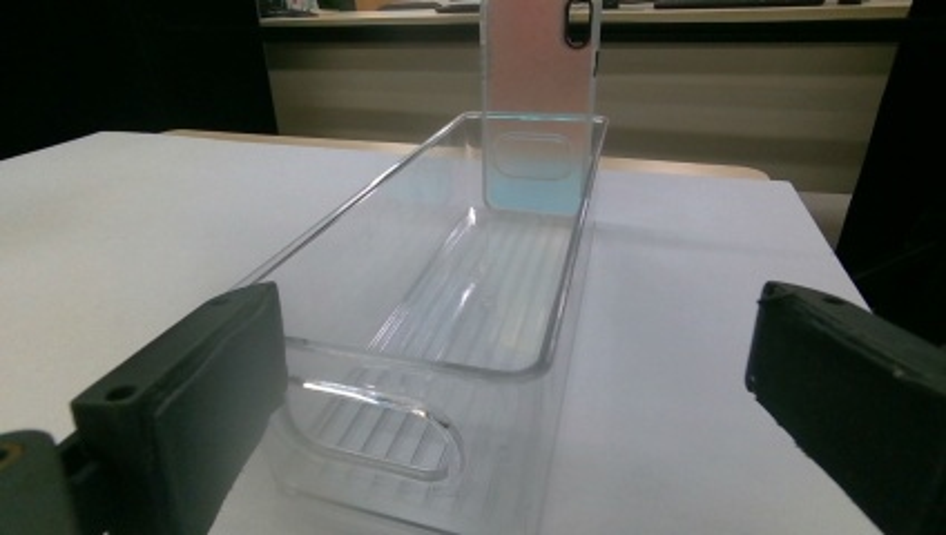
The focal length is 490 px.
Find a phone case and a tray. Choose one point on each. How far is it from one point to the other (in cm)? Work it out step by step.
Phone case: at (541, 101), depth ≈ 31.7 cm
Tray: at (369, 435), depth ≈ 19.2 cm
Offset in the image plane ≈ 19.5 cm
Depth offset = 31.7 - 19.2 = 12.5 cm
Distance = √(offset in the image plane² + depth offset²) = √(19.5² + 12.5²) = 23.2 cm
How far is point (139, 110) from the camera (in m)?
1.367
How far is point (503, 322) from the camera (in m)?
0.252
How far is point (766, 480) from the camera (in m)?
0.169
